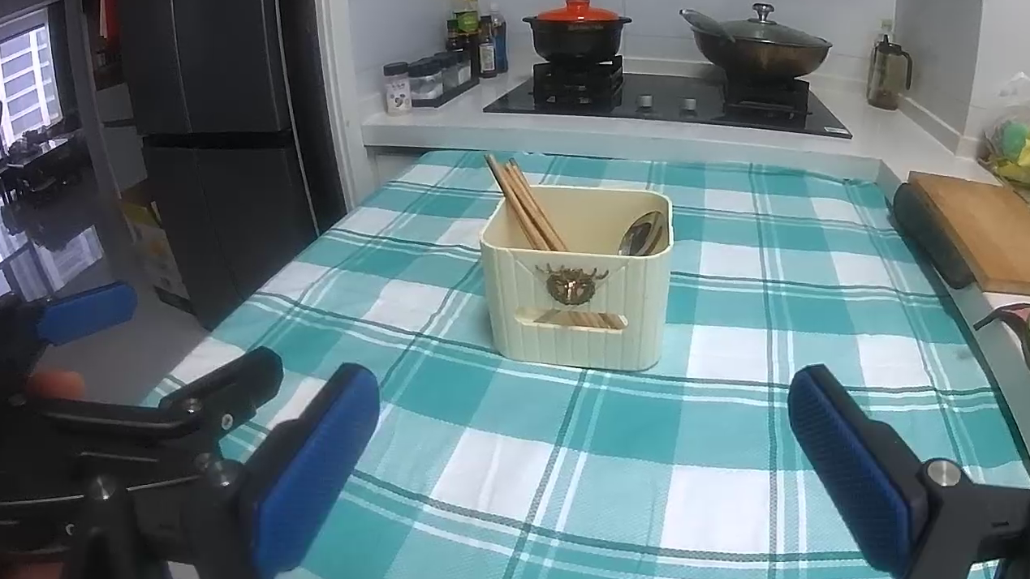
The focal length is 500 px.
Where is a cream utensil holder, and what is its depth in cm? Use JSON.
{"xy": [533, 289], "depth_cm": 40.8}
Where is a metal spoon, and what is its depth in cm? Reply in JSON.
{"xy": [646, 230], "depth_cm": 48.3}
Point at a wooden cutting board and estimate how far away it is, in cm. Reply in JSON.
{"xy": [997, 212], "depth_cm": 52.9}
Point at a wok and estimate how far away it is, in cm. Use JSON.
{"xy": [754, 51], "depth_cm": 91.3}
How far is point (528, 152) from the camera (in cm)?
91.6
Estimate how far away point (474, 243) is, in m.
0.643
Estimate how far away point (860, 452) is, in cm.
8.1
